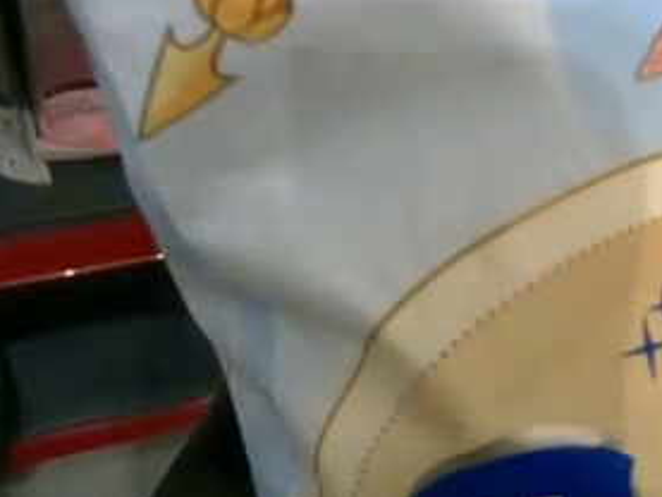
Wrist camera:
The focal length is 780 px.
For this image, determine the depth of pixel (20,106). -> 63.0 centimetres, roughly.
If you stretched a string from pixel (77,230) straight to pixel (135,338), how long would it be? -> The distance is about 38.4 centimetres.
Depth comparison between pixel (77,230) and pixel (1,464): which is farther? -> Pixel (1,464), I'd say.
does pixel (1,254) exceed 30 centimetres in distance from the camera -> yes
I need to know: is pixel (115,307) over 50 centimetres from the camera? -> yes
